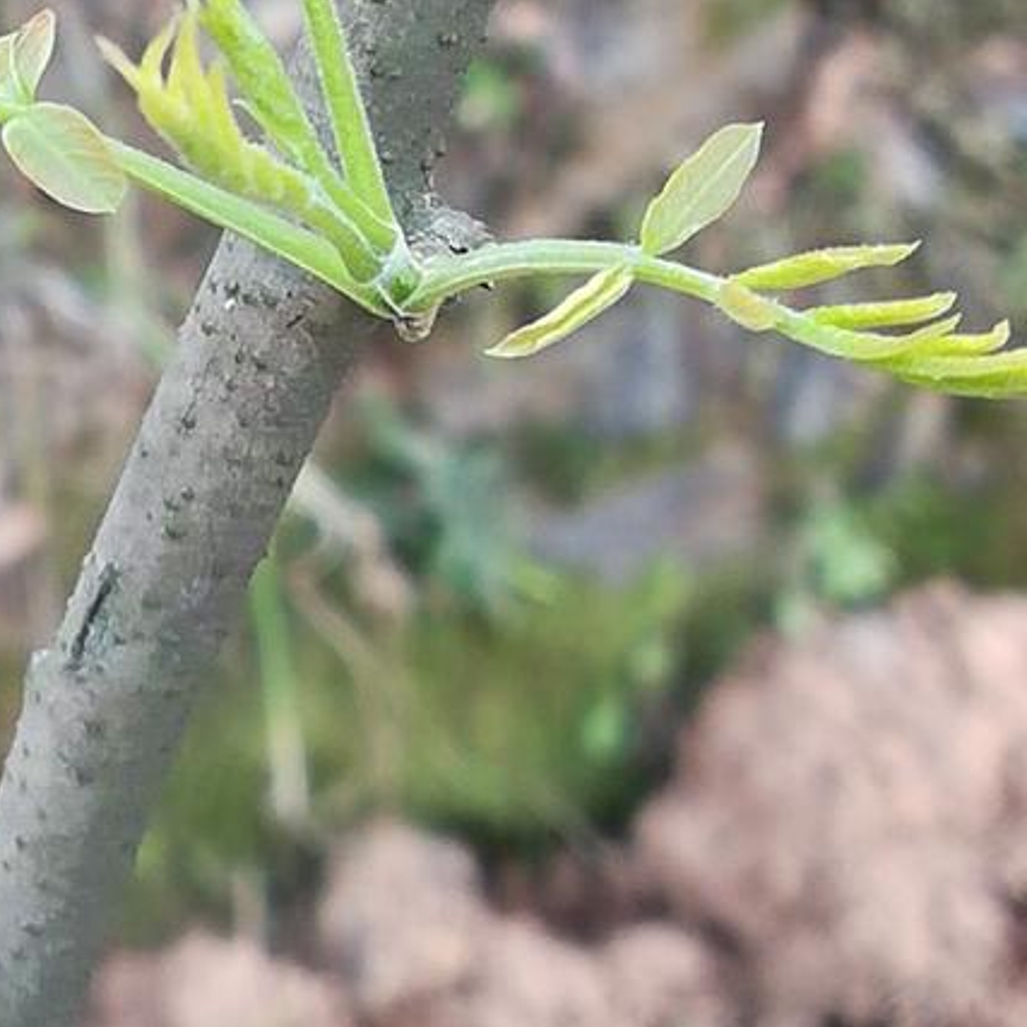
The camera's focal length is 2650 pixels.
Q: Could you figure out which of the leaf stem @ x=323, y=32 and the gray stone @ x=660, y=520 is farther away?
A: The gray stone.
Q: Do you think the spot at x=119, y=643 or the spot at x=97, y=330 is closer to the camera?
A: The spot at x=119, y=643.
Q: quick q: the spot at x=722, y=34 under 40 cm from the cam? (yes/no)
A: No.
